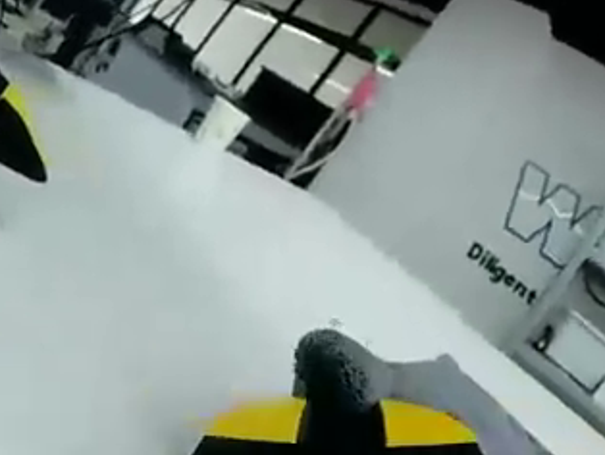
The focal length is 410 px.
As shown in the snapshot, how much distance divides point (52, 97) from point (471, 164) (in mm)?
2562

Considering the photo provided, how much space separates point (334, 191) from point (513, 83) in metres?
1.492

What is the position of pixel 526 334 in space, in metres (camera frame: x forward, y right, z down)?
(1.659, 1.040, 0.512)

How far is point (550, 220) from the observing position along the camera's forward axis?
222.1 centimetres

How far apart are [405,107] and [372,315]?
253.9cm

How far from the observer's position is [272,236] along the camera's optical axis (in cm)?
47.3

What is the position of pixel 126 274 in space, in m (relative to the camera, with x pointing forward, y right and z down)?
(0.209, -0.097, 0.026)

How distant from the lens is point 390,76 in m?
2.792

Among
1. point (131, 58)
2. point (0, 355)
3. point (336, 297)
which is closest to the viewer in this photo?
point (0, 355)

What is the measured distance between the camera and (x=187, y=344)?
7.66 inches

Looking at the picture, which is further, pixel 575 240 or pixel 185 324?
pixel 575 240

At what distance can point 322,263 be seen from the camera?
20.28 inches

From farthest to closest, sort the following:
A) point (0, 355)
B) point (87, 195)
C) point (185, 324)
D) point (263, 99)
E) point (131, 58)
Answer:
point (263, 99)
point (131, 58)
point (87, 195)
point (185, 324)
point (0, 355)

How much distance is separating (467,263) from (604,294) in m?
0.929

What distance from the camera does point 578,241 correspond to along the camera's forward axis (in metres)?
2.100

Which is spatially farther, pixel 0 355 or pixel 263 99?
pixel 263 99

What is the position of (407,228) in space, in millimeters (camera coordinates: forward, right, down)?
(2656, 697, 9)

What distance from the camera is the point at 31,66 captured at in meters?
0.390

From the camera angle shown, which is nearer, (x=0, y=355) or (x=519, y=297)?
(x=0, y=355)

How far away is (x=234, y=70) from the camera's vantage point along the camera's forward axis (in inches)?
180.88

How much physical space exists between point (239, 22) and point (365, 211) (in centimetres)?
342.4

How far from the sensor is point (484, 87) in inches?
97.89

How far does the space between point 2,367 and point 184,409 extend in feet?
0.249
